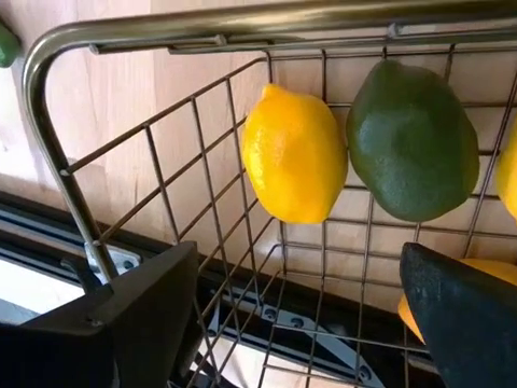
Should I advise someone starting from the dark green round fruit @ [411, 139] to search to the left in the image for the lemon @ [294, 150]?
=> yes
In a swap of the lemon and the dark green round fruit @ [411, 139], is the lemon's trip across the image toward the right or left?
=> right
